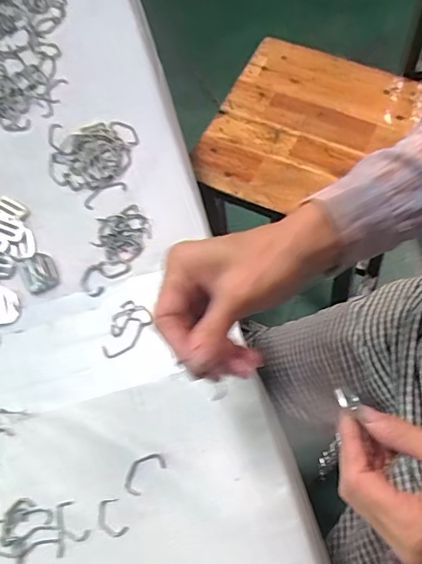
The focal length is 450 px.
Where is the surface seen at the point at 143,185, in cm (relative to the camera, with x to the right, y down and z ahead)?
(-6.2, -9.0, 50.7)

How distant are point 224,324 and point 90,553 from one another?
22.2 centimetres

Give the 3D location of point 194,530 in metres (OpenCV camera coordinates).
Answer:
(-0.013, 0.196, 0.331)

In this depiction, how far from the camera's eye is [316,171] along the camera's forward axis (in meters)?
0.682

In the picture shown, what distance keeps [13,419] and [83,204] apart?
21.7 cm

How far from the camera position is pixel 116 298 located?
439mm

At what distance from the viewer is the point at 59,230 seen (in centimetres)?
48.7

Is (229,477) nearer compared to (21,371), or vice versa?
(229,477)

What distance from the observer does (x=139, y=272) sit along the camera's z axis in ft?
1.479

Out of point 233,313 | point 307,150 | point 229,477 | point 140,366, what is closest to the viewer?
point 233,313

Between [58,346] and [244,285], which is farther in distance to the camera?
[58,346]

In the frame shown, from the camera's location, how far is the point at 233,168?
707 millimetres

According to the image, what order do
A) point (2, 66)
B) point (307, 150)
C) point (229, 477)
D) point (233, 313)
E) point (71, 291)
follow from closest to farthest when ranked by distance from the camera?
point (233, 313) → point (229, 477) → point (71, 291) → point (2, 66) → point (307, 150)

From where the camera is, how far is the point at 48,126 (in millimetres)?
554

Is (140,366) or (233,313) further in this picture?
(140,366)

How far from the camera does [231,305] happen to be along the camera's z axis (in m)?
0.270

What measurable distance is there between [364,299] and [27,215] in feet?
1.199

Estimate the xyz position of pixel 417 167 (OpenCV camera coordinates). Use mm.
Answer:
(146, -77, 320)

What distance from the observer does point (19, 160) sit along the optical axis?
1.775ft

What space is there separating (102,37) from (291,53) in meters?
0.305

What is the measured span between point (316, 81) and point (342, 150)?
0.145 meters

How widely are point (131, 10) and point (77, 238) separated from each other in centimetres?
34.9

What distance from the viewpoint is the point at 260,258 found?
0.911 feet
